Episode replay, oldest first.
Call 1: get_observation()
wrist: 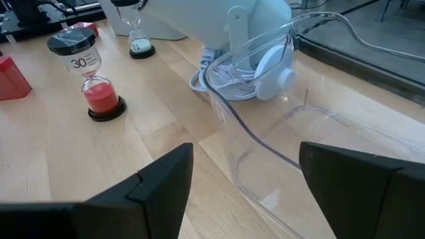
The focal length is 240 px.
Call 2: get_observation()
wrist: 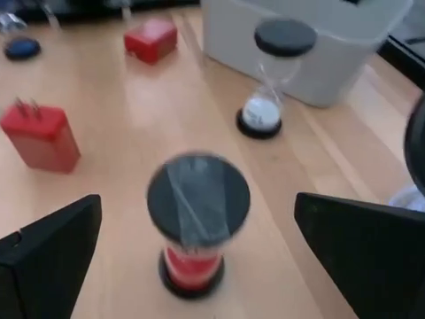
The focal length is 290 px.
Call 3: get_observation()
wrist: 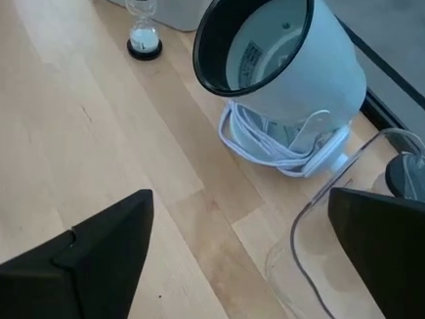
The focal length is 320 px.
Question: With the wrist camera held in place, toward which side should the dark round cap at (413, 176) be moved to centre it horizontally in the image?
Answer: left

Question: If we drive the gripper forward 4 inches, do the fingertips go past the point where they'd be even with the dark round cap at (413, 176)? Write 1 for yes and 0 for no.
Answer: 0

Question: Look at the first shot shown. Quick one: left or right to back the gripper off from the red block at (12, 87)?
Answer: right

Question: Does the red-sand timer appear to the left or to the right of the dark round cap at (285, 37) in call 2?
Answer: left

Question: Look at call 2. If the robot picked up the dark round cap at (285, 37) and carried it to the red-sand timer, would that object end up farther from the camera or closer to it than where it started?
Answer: closer

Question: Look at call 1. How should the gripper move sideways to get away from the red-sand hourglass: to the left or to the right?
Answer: right

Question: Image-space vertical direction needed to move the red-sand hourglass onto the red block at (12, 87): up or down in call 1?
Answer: down

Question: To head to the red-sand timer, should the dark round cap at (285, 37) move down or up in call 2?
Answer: down

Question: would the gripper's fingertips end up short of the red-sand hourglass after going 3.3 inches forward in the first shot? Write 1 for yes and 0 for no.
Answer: 1

